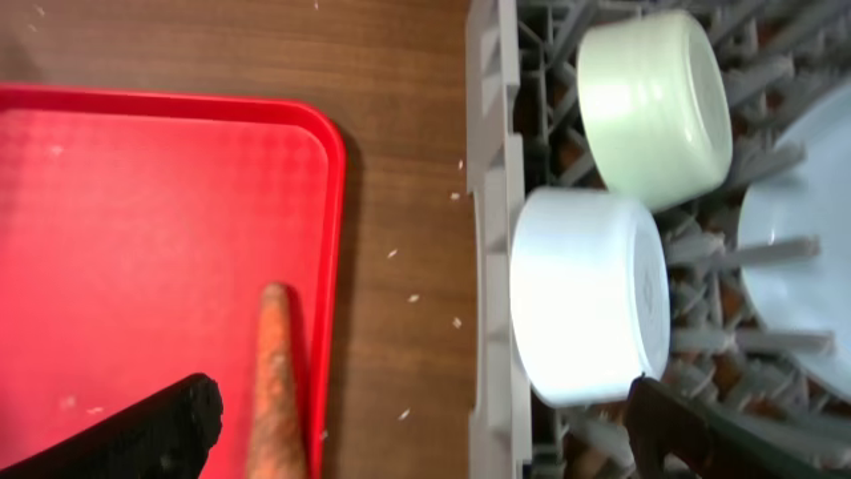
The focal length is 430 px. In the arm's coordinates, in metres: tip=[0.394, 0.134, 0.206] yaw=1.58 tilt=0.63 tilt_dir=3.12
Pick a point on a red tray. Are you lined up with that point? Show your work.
Red tray: pixel (173, 192)
Where the gripper would land if lowered straight down: (414, 348)
Gap right in the image ≈ -0.180 m
Gap up in the image ≈ 0.111 m
Image right, in the arm's axes = (cos(yaw), sin(yaw)) = (cos(1.58), sin(1.58)) = (-0.009, 1.000)
Image up, in the arm's axes = (-sin(yaw), cos(yaw)) = (-1.000, -0.009)
Move = gap right × image right + gap up × image up = -0.180 × (-0.009, 1.000) + 0.111 × (-1.000, -0.009) = (-0.109, -0.181) m
New position = tip + move = (0.394, 0.134) + (-0.109, -0.181) = (0.285, -0.047) m
Distance to move = √((-0.109)² + (-0.181)²) = 0.211 m
Lined up (within 0.02 m)? 0.211 ≥ 0.02, so no
